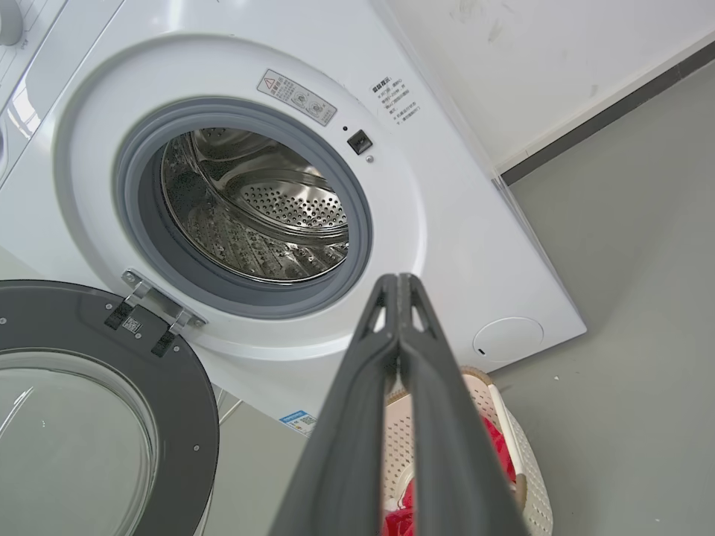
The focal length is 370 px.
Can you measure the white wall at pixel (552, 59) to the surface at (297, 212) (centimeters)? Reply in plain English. It's about 70.6 cm.
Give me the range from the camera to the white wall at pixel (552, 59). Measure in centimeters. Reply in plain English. Estimated at 81.7 cm.
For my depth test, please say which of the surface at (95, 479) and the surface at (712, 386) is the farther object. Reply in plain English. I'd go with the surface at (95, 479).
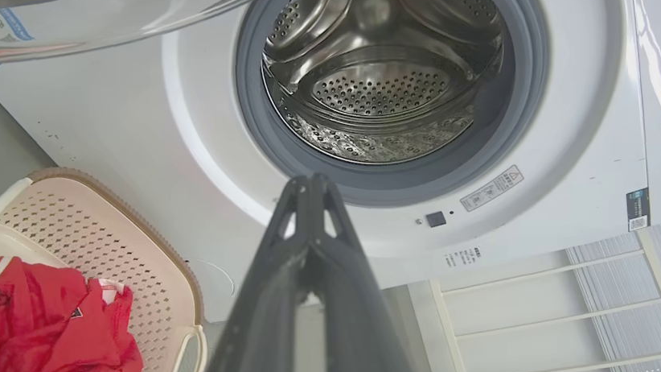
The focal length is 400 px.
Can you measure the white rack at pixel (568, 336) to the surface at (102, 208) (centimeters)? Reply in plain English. It's about 198.9 cm.
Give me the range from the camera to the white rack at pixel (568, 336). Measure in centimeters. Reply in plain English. Estimated at 180.0 cm.
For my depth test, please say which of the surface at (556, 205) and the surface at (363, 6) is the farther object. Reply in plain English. I'd go with the surface at (363, 6).
